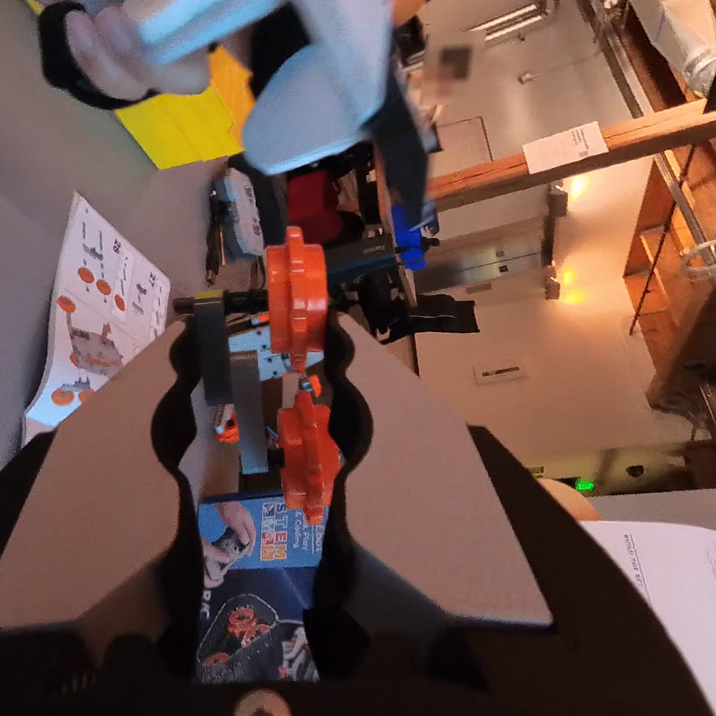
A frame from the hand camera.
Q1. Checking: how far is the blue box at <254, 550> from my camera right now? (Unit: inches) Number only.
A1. 16.5

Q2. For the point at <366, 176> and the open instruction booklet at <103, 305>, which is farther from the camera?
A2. point at <366, 176>

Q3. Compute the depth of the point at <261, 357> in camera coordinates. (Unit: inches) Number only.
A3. 19.9

